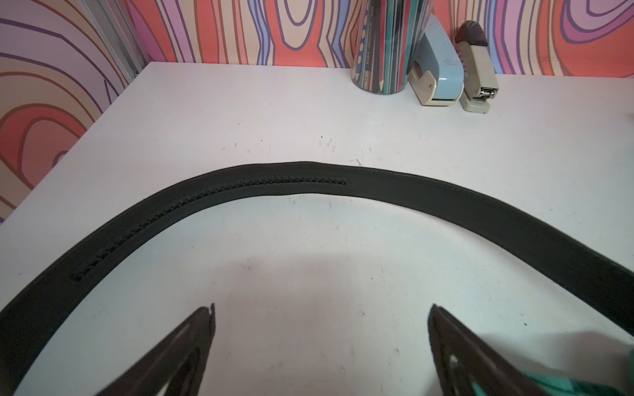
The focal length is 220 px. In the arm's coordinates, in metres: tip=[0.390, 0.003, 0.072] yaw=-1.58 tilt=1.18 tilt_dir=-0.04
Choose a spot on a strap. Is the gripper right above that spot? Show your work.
Strap: pixel (109, 242)
Where the gripper would land: (313, 346)
Error right in the picture ~ -0.149 m
Error up in the picture ~ 0.057 m
Picture right, in the arm's axes = (cos(yaw), sin(yaw)) = (cos(-1.58), sin(-1.58)) = (-0.009, -1.000)
Picture up, in the arm's axes = (-sin(yaw), cos(yaw)) = (1.000, -0.009)
Move = error right * picture right + error up * picture up = -0.149 * (-0.009, -1.000) + 0.057 * (1.000, -0.009) = (0.058, 0.148) m
Goal = tip + move = (0.390, 0.003) + (0.058, 0.148) = (0.448, 0.151) m
Length of the move = sqrt(0.058**2 + 0.148**2) = 0.159 m
Lined up (within 0.02 m)? 0.159 >= 0.02, so no
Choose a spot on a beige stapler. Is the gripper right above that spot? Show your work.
Beige stapler: pixel (480, 81)
Where the gripper would land: (313, 346)
Error right in the picture ~ 0.214 m
Error up in the picture ~ 0.268 m
Picture right, in the arm's axes = (cos(yaw), sin(yaw)) = (cos(-1.58), sin(-1.58)) = (-0.009, -1.000)
Picture up, in the arm's axes = (-sin(yaw), cos(yaw)) = (1.000, -0.009)
Move = error right * picture right + error up * picture up = 0.214 * (-0.009, -1.000) + 0.268 * (1.000, -0.009) = (0.266, -0.216) m
Goal = tip + move = (0.390, 0.003) + (0.266, -0.216) = (0.656, -0.213) m
Length of the move = sqrt(0.266**2 + (-0.216)**2) = 0.343 m
Lined up (within 0.02 m)? 0.343 >= 0.02, so no
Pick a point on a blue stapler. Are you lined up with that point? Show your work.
Blue stapler: pixel (437, 75)
Where the gripper would land: (313, 346)
Error right in the picture ~ 0.153 m
Error up in the picture ~ 0.267 m
Picture right, in the arm's axes = (cos(yaw), sin(yaw)) = (cos(-1.58), sin(-1.58)) = (-0.009, -1.000)
Picture up, in the arm's axes = (-sin(yaw), cos(yaw)) = (1.000, -0.009)
Move = error right * picture right + error up * picture up = 0.153 * (-0.009, -1.000) + 0.267 * (1.000, -0.009) = (0.266, -0.155) m
Goal = tip + move = (0.390, 0.003) + (0.266, -0.155) = (0.656, -0.152) m
Length of the move = sqrt(0.266**2 + (-0.155)**2) = 0.308 m
Lined up (within 0.02 m)? 0.308 >= 0.02, so no
